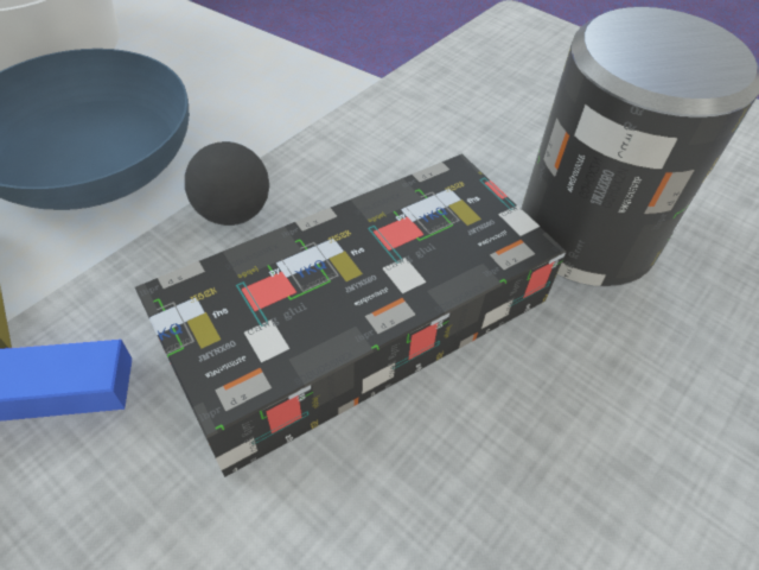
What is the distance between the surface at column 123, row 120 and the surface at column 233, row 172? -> 12.8 cm
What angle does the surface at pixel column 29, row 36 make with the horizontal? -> 87 deg
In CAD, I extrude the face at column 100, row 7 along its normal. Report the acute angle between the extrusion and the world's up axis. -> 87 deg
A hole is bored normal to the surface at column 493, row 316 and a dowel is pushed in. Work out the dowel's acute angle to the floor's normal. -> 90 deg
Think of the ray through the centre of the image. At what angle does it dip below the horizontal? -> 52 deg
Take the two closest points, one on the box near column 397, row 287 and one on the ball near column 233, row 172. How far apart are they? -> 3.5 cm
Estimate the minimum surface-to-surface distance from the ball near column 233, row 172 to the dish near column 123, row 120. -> 2.0 cm
